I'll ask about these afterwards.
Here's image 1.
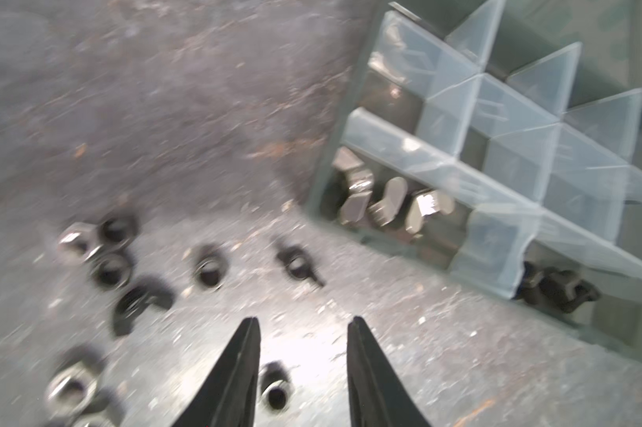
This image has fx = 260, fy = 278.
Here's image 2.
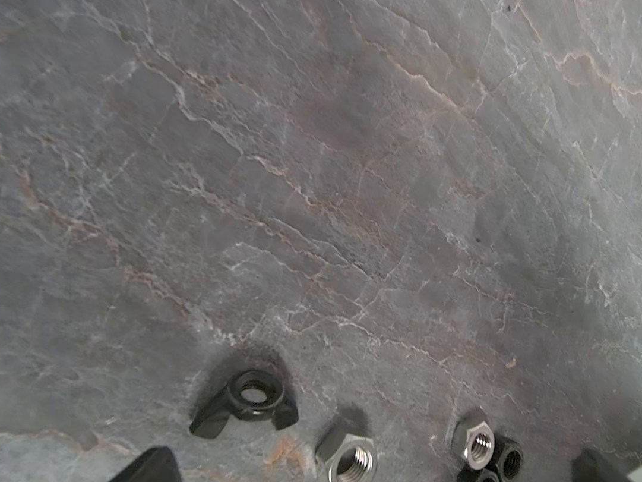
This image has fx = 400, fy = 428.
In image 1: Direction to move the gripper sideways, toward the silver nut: left.
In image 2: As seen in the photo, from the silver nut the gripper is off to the left.
